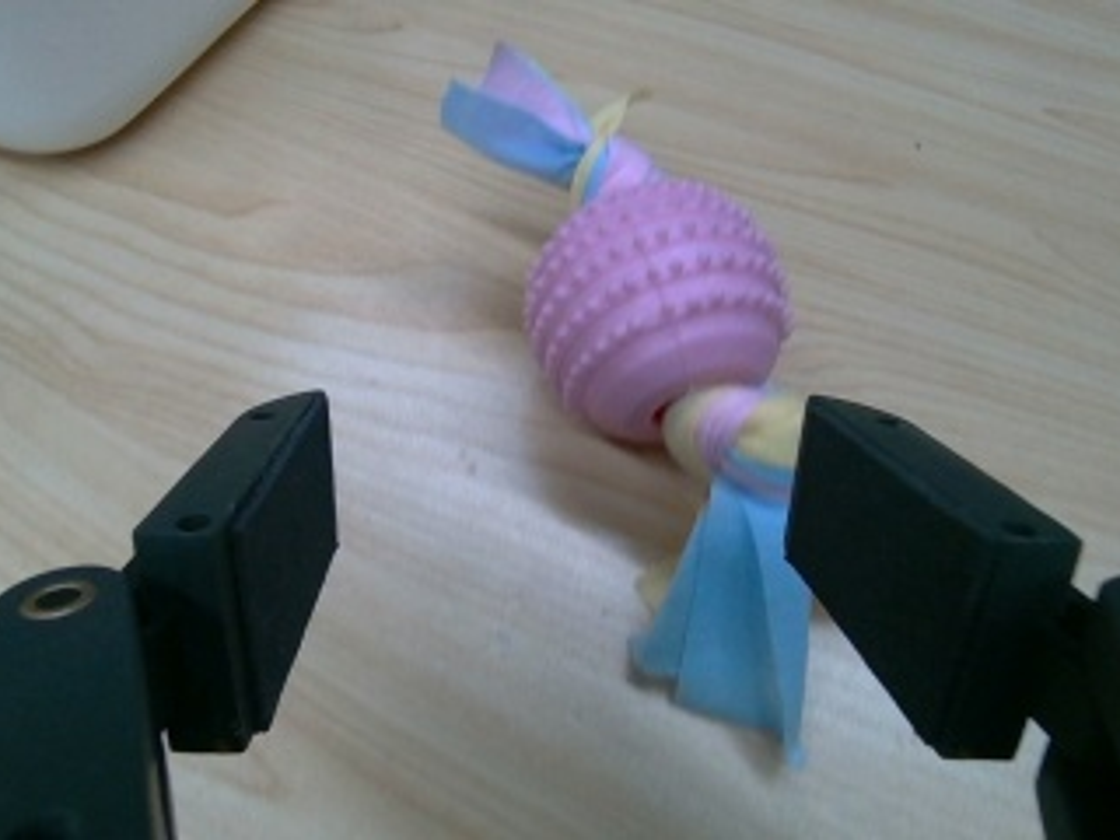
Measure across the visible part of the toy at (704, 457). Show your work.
Physical size ≈ 13.8 cm
Edge pixels: (584, 117), (799, 727)
Apparent size = √((799 - 584)² + (727 - 117)²) = 647 px
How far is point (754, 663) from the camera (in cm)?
14.9
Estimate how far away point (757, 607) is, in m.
0.146
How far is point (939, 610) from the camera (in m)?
0.072
